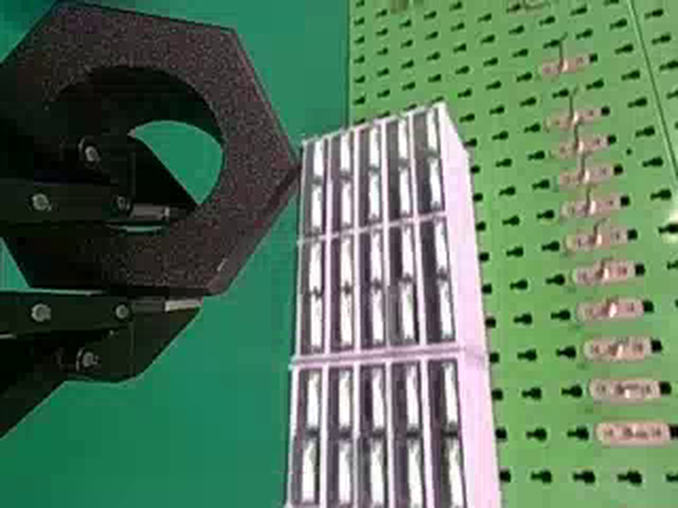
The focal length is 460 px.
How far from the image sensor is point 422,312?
20.23 inches

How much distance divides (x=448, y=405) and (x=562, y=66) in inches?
22.26

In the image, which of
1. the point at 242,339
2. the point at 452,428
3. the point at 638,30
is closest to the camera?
the point at 452,428

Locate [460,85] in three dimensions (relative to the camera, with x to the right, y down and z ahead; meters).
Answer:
(0.211, -0.291, 0.774)

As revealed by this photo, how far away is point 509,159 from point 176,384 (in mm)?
559

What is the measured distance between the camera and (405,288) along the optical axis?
1.736ft

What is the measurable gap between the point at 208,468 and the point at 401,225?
13.43 inches

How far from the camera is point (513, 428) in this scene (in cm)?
57.1

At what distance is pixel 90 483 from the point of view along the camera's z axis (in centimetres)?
35.9

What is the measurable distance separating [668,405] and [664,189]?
0.28 meters

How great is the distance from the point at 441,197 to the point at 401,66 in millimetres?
411

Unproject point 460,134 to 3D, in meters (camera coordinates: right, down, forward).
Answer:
(0.204, -0.199, 0.746)

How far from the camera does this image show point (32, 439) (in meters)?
0.34

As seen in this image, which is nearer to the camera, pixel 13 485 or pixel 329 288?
pixel 13 485

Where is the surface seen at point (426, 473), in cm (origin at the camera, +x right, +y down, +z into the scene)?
(9.1, 22.6, 46.0)

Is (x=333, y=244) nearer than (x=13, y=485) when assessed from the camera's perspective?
No

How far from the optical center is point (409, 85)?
838mm

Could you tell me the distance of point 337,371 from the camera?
54.9cm

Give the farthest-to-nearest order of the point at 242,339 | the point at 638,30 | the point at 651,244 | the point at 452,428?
the point at 638,30 > the point at 651,244 > the point at 242,339 > the point at 452,428

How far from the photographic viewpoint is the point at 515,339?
23.76 inches

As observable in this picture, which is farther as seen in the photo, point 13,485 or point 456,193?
point 456,193

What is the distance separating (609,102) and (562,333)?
1.159 feet

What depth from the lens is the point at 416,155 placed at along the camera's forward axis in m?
0.59
